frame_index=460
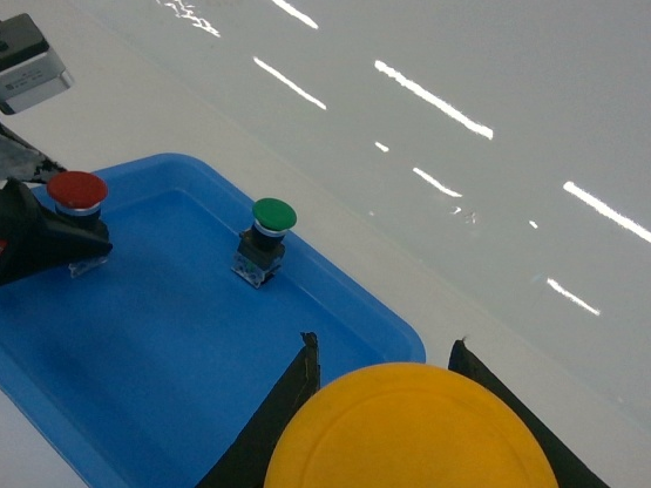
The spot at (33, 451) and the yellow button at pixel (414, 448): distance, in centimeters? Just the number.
28.7

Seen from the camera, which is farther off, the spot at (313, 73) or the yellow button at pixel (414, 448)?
spot at (313, 73)

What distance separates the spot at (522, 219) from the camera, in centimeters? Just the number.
52.1

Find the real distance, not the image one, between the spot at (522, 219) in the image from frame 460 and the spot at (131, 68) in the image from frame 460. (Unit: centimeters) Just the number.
55.1

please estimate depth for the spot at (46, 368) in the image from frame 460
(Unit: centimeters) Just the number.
30.3

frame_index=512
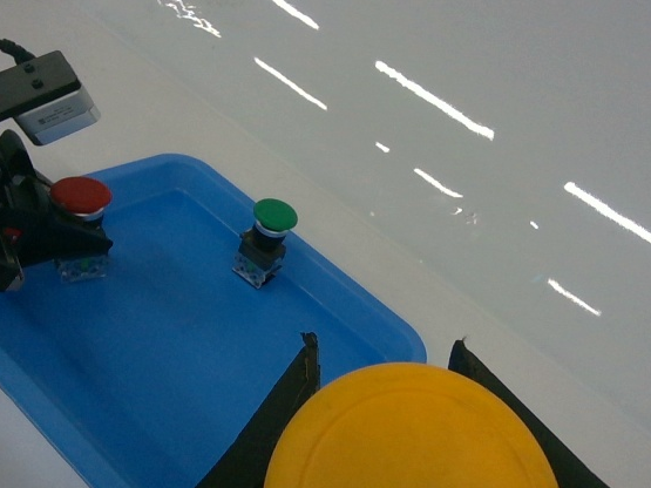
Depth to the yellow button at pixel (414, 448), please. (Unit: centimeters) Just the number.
6.1

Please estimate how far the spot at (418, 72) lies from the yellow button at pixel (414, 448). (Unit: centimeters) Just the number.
54.8

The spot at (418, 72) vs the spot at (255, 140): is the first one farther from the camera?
no

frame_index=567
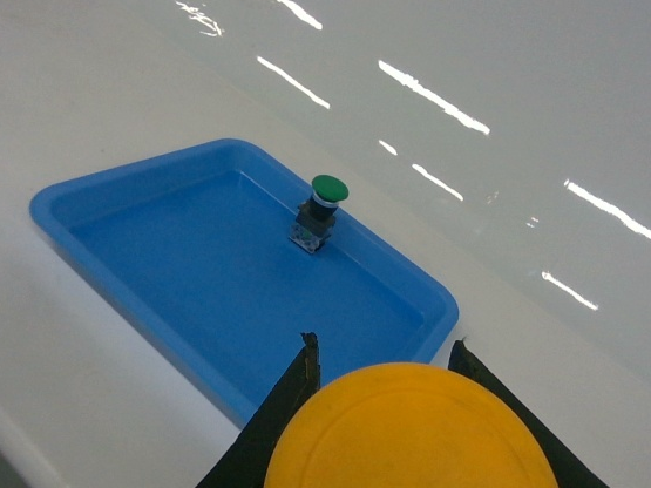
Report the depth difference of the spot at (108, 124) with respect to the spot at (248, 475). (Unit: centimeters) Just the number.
47.6

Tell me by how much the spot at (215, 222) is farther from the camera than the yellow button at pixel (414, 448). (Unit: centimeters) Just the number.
41.5

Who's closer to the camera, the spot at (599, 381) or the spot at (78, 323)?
spot at (78, 323)

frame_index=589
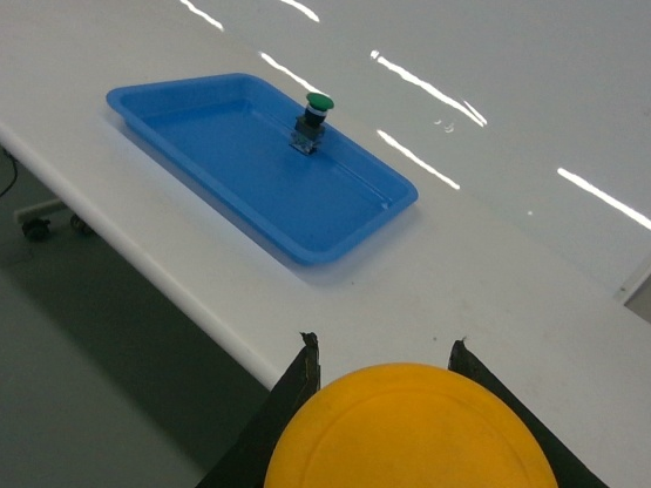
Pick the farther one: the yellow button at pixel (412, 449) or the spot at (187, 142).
spot at (187, 142)

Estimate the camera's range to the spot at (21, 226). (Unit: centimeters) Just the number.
128.3

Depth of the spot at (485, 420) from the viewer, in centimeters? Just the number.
6.7

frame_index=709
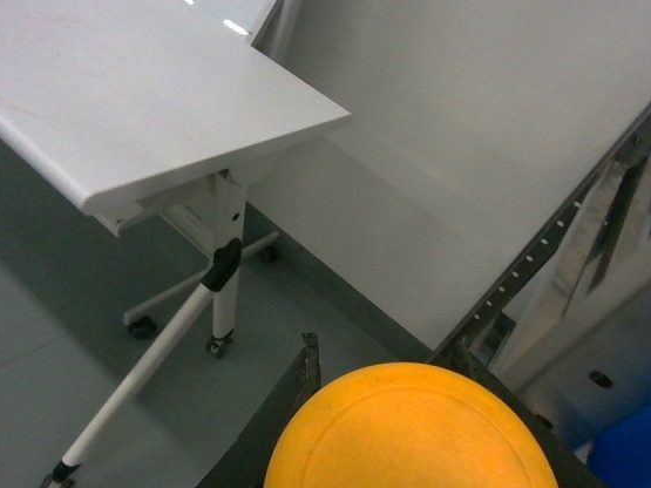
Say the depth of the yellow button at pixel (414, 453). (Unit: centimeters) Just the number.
6.0

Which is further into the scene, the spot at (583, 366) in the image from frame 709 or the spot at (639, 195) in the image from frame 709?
spot at (639, 195) in the image from frame 709

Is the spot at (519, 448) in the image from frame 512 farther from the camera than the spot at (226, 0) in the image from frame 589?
no

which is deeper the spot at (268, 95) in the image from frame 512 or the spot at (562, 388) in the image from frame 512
spot at (268, 95) in the image from frame 512

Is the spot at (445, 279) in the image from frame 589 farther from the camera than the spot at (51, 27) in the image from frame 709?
no

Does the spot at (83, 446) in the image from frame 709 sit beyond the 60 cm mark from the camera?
yes

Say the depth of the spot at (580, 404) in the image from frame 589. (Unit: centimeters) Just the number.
47.7

